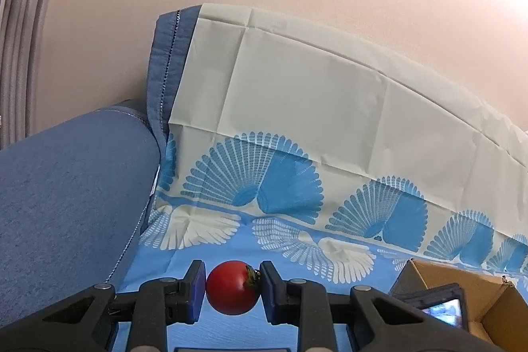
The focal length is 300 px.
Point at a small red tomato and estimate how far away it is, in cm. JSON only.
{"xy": [231, 288], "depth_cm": 13.3}
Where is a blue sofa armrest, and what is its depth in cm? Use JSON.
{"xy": [30, 208], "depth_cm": 21.5}
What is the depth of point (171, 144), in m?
0.54
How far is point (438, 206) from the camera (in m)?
0.59
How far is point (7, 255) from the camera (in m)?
0.17
